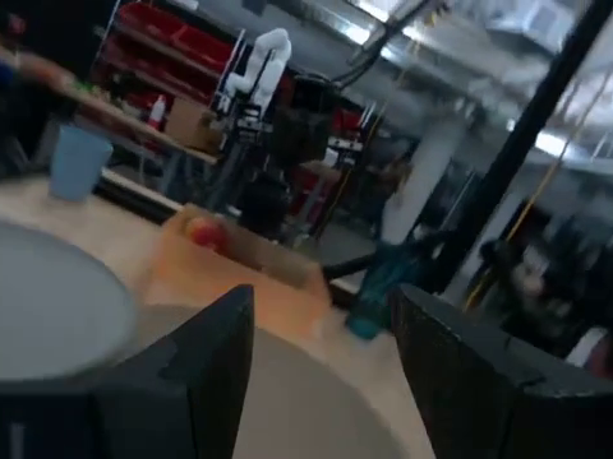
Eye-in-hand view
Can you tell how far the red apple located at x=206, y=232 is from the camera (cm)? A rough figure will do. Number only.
70
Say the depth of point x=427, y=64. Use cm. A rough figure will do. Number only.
499
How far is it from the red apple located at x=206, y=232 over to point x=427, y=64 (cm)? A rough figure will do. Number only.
499
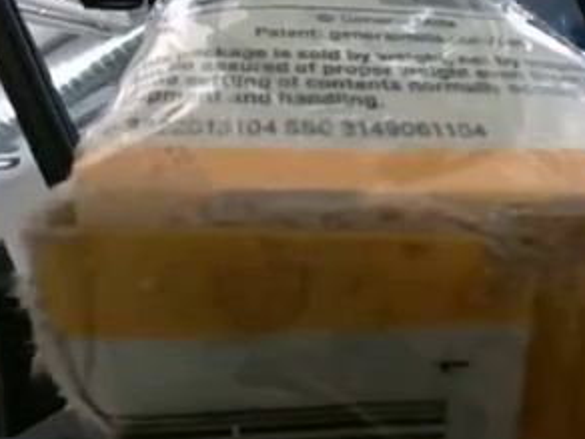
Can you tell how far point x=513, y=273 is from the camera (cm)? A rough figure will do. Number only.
5
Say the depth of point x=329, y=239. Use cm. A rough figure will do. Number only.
5
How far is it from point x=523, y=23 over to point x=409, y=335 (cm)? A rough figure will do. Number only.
4
